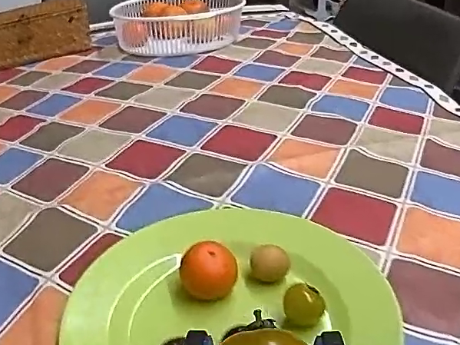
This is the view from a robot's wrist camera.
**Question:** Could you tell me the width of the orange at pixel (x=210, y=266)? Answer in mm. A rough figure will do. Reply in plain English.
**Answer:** The width of the orange at pixel (x=210, y=266) is 39 mm.

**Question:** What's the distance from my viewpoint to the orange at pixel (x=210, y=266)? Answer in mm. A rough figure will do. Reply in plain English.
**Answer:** From where the picture was taken, the orange at pixel (x=210, y=266) is about 310 mm away.

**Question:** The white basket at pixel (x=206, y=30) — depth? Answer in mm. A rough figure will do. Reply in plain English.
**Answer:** The scene depth at the white basket at pixel (x=206, y=30) is 768 mm.

